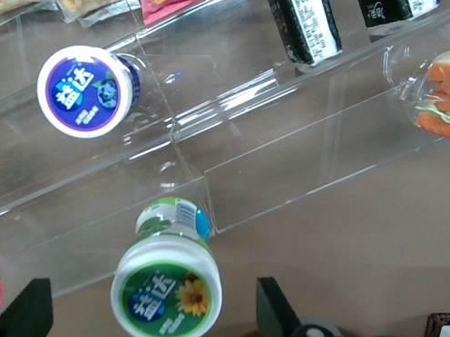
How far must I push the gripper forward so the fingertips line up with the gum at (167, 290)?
0.012 meters

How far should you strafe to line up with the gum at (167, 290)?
right 0.004 meters

